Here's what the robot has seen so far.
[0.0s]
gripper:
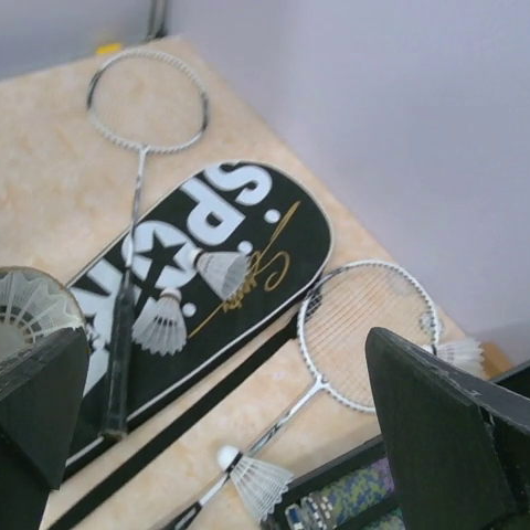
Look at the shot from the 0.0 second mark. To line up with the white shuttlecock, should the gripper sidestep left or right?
left
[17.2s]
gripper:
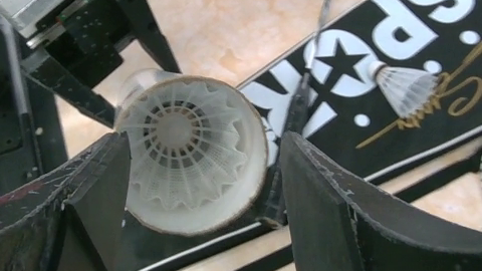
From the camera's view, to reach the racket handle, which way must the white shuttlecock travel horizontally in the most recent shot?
left
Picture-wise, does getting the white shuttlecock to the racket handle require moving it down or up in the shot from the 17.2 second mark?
down
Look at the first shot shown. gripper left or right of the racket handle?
right
